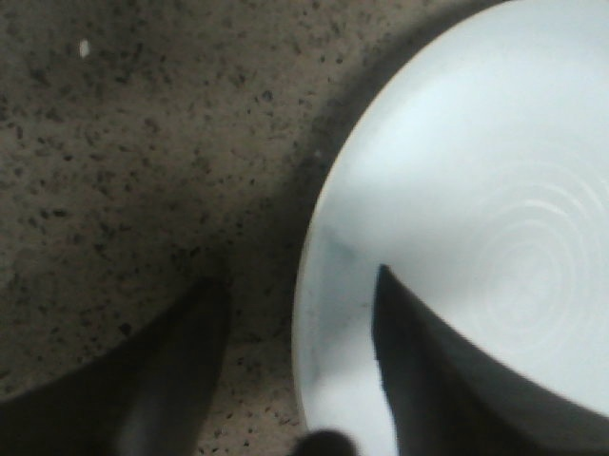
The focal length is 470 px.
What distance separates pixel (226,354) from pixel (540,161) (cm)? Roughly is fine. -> 12 centimetres
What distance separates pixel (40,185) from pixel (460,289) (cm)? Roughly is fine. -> 12 centimetres
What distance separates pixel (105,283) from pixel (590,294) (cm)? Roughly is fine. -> 16 centimetres
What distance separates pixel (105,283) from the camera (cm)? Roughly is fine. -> 12 centimetres
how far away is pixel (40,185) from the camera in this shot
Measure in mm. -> 111 millimetres
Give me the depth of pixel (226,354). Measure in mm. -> 128 millimetres
